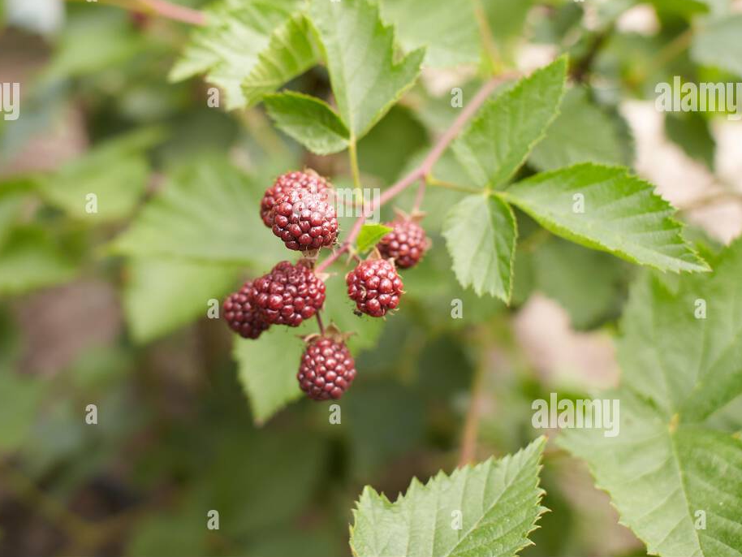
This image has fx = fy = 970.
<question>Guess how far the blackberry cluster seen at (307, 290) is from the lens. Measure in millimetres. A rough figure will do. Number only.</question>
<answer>215</answer>
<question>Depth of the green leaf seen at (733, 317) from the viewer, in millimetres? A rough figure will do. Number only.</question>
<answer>262</answer>
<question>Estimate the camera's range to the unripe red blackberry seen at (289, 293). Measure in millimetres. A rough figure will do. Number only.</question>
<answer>214</answer>
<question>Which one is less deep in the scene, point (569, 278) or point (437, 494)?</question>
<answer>point (437, 494)</answer>
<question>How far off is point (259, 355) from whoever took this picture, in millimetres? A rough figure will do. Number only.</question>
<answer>278</answer>
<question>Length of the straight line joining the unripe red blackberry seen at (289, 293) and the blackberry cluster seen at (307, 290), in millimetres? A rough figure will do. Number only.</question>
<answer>4</answer>
